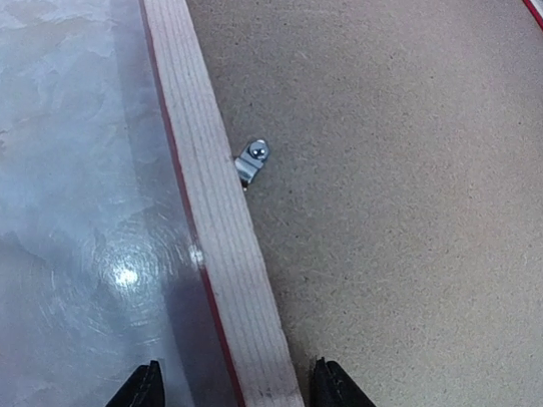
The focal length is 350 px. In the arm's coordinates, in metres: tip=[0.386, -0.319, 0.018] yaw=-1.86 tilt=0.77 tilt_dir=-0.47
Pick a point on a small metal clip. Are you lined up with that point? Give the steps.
Small metal clip: at (254, 154)
Where the gripper would land if lowered vertically: (236, 380)
Gap right in the image ≈ 0.006 m
Gap up in the image ≈ 0.070 m
Image right, in the arm's axes = (cos(yaw), sin(yaw)) = (cos(-1.86), sin(-1.86)) = (-0.285, -0.958)
Image up, in the arm's axes = (-sin(yaw), cos(yaw)) = (0.958, -0.285)
Move = gap right × image right + gap up × image up = 0.006 × (-0.285, -0.958) + 0.070 × (0.958, -0.285) = (0.065, -0.026) m
Goal = tip + move = (0.386, -0.319) + (0.065, -0.026) = (0.451, -0.345) m
Length of the move = √(0.065² + (-0.026)²) = 0.070 m
Lined up (within 0.02 m)? 0.070 ≥ 0.02, so no
